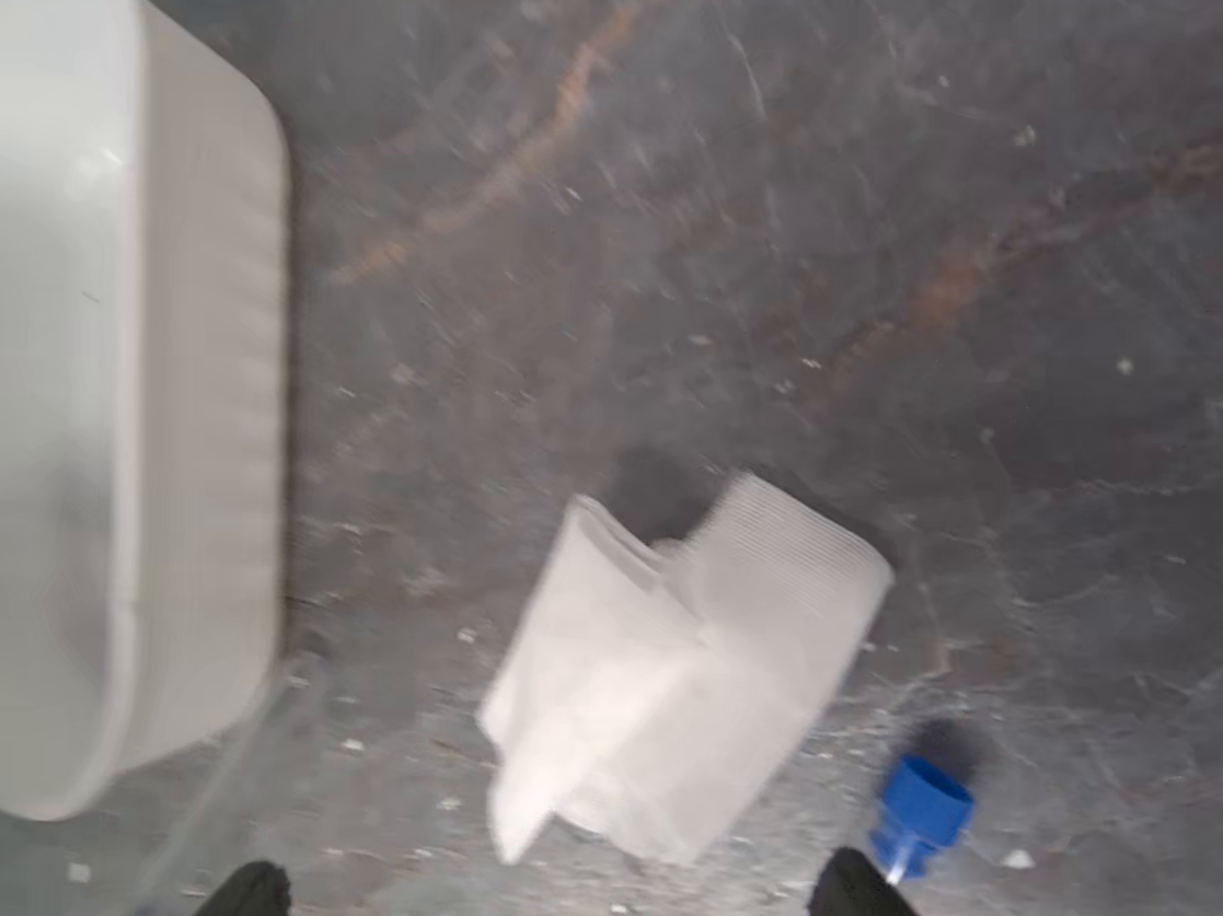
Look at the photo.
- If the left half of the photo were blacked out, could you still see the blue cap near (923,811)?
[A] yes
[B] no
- [A] yes
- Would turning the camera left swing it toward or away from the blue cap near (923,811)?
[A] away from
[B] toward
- [A] away from
